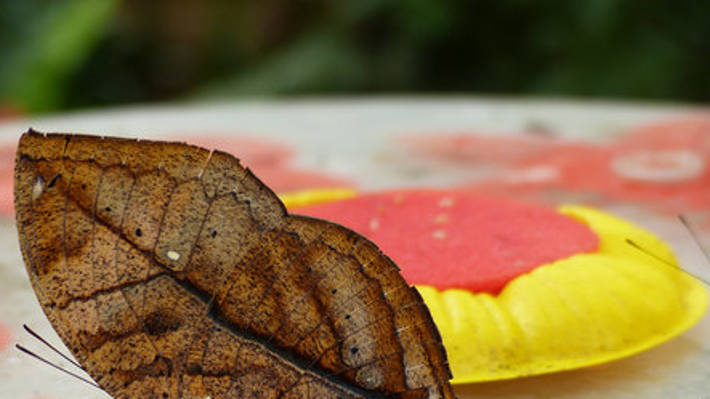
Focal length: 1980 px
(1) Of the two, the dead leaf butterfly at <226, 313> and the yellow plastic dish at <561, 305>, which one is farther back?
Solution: the yellow plastic dish
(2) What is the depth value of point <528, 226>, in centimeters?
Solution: 37.5cm
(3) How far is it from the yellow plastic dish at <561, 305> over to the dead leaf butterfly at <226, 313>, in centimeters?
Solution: 8.4cm
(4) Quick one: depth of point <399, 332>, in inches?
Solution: 10.9in
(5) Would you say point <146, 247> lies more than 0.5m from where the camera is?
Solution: no
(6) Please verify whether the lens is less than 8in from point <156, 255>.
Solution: no
